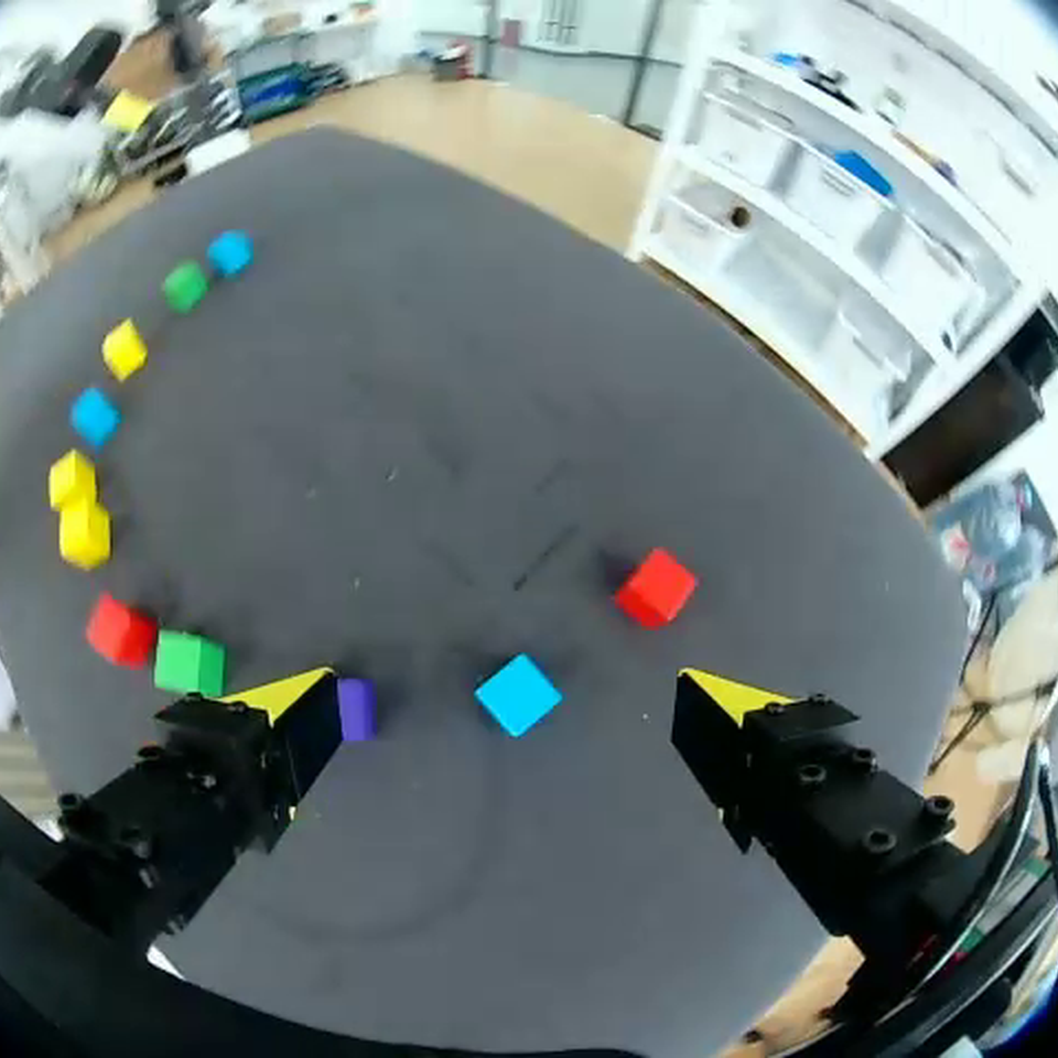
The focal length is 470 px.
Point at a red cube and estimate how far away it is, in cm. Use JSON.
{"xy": [657, 589], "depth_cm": 24.1}
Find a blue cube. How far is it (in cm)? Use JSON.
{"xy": [516, 695], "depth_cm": 20.7}
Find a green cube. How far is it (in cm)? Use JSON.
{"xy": [188, 660], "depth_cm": 18.7}
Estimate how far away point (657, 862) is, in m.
0.203
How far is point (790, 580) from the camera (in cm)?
28.7
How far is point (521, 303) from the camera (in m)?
0.363
